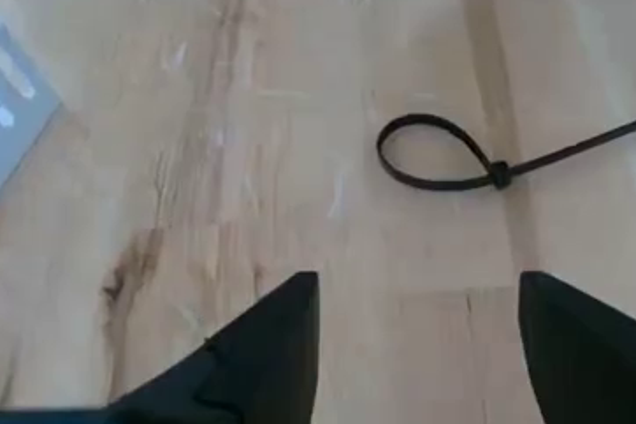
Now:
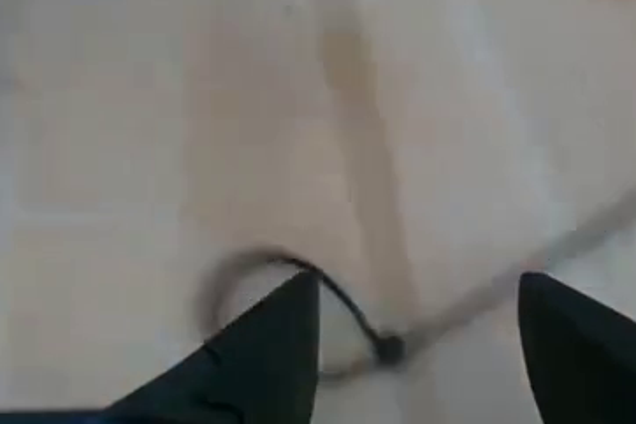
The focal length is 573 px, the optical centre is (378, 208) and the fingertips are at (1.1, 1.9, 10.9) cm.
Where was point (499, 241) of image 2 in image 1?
[582, 121]
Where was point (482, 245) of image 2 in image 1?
[569, 122]
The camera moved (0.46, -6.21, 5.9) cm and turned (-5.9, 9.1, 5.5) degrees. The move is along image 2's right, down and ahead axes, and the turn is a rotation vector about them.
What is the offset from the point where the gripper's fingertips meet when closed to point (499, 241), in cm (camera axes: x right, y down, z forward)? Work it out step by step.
In image 1: (582, 121)
Lens distortion: small
With the camera's turn undone = (582, 121) rotated by (5.9, -9.1, -5.5) degrees = (476, 50)
Parallax in y = 50 − 241 = -191 px
Pixels from centre = 50 − 208 = -158 px
Depth = (focal length × move down − pixels from centre × move ahead) ÷ parallax = (573 × (-6.21) − (-158) × 5.9) ÷ (-191) = (-3558.33 − (-932.2)) ÷ (-191) = -2626.13 ÷ (-191) = 13.7 cm
Right of the camera = (x − centre x) × depth ÷ focal length = (499 − 378) × 13.7 ÷ 573 = 2.9 cm
Down from the camera = (y − centre y) × depth ÷ focal length = (241 − 208) × 13.7 ÷ 573 = 0.8 cm
From the fingertips = (right, down, depth) − fingertips = (2.9, 0.8, 13.7) − (1.1, 1.9, 10.9) = (1.8, -1.1, 2.8) cm
Between the fingers? no
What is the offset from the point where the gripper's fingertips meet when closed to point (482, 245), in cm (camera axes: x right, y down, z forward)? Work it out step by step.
In image 1: (569, 122)
Lens distortion: small
With the camera's turn undone = (569, 122) rotated by (5.9, -9.1, -5.5) degrees = (464, 51)
Parallax in y = 51 − 245 = -194 px
Pixels from centre = 51 − 208 = -157 px
Depth = (focal length × move down − pixels from centre × move ahead) ÷ parallax = (573 × (-6.21) − (-157) × 5.9) ÷ (-194) = (-3558.33 − (-926.3)) ÷ (-194) = -2632.03 ÷ (-194) = 13.6 cm
Right of the camera = (x − centre x) × depth ÷ focal length = (482 − 378) × 13.6 ÷ 573 = 2.5 cm
Down from the camera = (y − centre y) × depth ÷ focal length = (245 − 208) × 13.6 ÷ 573 = 0.9 cm
From the fingertips = (right, down, depth) − fingertips = (2.5, 0.9, 13.6) − (1.1, 1.9, 10.9) = (1.4, -1.0, 2.7) cm
Between the fingers? no
